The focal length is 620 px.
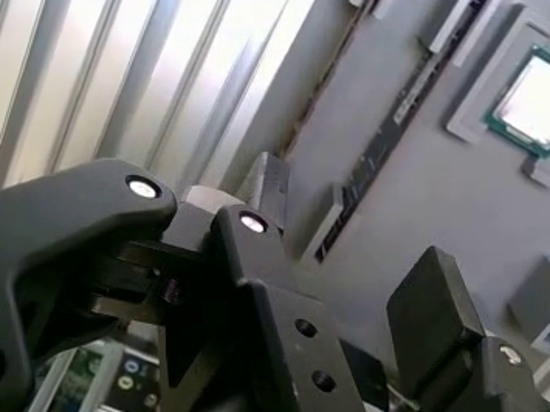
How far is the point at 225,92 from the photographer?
279 millimetres

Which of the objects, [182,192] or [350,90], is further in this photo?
[182,192]

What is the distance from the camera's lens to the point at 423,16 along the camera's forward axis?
25.5 cm

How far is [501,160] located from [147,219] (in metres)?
0.219

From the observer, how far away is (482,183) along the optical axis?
0.286m

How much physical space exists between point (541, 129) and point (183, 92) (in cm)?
15.9

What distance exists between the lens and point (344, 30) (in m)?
0.260

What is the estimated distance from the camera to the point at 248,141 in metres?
0.286

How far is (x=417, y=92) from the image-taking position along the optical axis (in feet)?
0.831

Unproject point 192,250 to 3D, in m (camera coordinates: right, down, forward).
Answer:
(-0.014, 0.008, 0.111)

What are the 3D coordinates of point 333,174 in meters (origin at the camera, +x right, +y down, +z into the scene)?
(0.028, -0.015, 0.286)

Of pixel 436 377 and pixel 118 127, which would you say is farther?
pixel 118 127

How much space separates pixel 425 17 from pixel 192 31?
3.86 inches

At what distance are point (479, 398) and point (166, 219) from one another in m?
0.063

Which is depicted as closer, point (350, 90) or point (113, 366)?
point (350, 90)

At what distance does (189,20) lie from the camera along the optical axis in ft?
0.878

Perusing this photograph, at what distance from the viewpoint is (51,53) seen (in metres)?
0.276

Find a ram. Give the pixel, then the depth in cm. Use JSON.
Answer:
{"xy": [388, 135], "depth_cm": 26.5}
